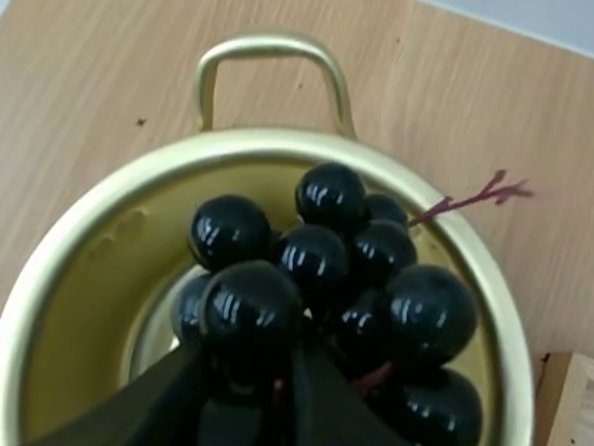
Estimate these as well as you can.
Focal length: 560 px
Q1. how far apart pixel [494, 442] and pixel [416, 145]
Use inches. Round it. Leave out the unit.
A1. 6

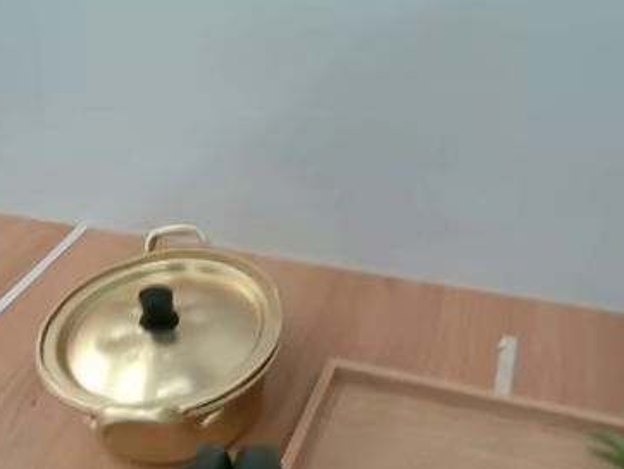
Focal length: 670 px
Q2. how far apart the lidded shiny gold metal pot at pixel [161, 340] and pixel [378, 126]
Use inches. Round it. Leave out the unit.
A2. 10

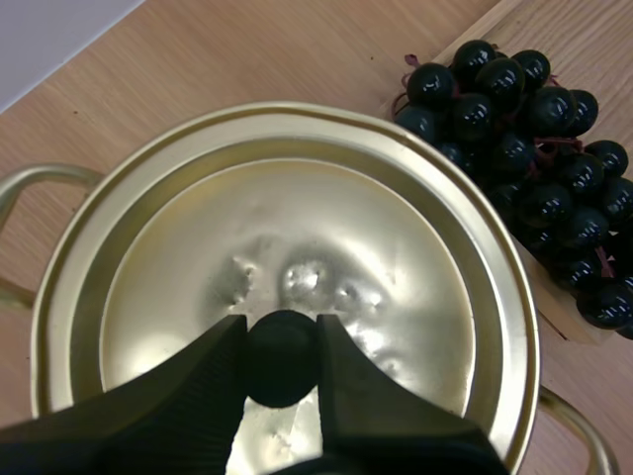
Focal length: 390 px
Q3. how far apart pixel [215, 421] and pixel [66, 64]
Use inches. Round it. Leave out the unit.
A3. 9

